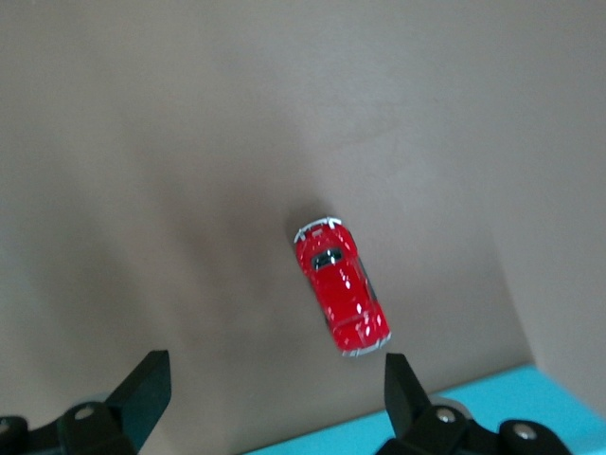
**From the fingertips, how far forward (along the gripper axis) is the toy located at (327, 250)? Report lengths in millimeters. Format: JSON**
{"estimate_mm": 92}

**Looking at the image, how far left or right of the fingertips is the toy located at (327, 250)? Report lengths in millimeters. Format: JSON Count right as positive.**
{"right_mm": 27}

